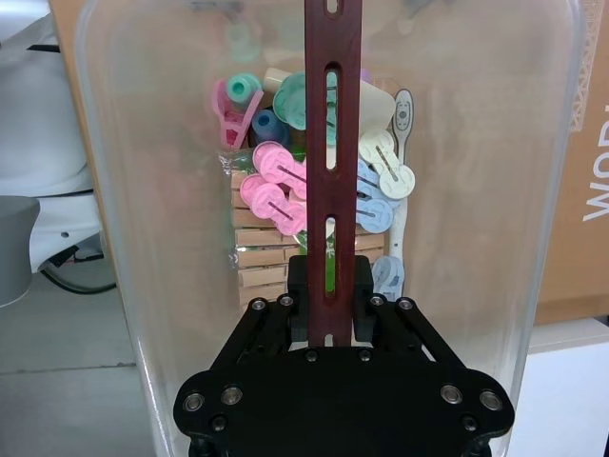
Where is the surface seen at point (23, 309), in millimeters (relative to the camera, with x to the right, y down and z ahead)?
(-644, 186, 852)

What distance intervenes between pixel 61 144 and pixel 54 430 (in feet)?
2.973

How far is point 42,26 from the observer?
1.246 feet

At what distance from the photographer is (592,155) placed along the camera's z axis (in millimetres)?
376

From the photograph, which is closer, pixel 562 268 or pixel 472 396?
pixel 472 396

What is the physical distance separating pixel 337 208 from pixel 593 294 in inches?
17.33

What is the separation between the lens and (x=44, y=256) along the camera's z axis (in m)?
0.589

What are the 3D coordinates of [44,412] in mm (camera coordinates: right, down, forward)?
(-660, 469, 944)

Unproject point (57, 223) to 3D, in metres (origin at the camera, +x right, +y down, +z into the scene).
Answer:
(-0.301, -0.007, 0.455)

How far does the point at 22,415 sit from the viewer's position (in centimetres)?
93.9

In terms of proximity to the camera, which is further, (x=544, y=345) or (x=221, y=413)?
(x=544, y=345)

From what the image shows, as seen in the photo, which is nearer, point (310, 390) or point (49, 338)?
point (310, 390)

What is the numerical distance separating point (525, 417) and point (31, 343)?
1.012 meters

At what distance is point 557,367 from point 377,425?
421 mm

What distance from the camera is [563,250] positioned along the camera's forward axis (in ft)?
1.339

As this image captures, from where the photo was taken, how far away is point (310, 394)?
110 millimetres

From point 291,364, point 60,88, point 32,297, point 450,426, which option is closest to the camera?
point 450,426

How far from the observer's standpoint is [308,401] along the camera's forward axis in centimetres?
10.8

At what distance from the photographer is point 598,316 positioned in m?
0.446

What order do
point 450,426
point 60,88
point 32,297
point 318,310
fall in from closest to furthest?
point 450,426
point 318,310
point 60,88
point 32,297

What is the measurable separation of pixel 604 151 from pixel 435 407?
404mm

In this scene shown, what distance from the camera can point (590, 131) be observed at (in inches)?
14.47

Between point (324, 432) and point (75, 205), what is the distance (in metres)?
0.462
